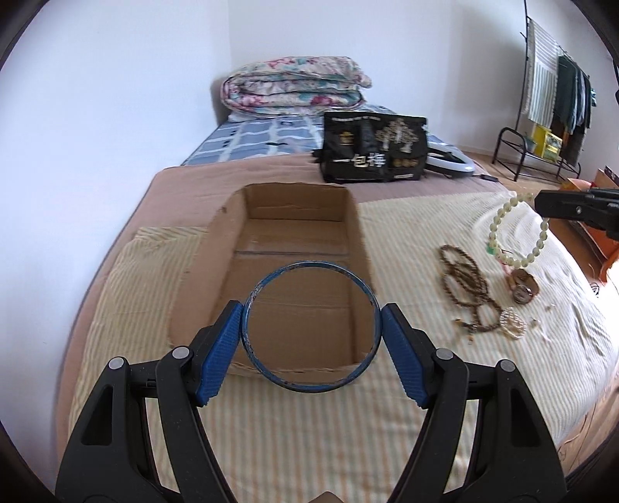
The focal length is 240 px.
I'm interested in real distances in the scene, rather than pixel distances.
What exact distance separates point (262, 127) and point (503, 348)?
3.414 feet

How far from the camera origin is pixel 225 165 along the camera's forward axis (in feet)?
1.844

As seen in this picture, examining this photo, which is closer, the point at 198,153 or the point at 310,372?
the point at 310,372

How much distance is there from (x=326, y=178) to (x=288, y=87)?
801 millimetres

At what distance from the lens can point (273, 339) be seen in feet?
0.745

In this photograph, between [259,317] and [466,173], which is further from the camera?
[466,173]

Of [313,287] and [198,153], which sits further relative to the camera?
[198,153]

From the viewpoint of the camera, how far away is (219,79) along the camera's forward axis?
3.274 feet

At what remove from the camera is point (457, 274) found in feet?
0.934

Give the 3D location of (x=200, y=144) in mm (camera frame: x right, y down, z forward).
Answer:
(-451, -409, 842)

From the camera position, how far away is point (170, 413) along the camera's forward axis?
43 millimetres

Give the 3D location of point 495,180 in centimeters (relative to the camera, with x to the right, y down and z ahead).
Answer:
(54.8, -18.7, 53.3)

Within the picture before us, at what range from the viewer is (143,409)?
54mm

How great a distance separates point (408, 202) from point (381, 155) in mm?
118

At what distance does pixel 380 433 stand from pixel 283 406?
92 mm

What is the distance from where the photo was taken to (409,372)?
0.074 meters

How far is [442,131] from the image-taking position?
1.623 metres

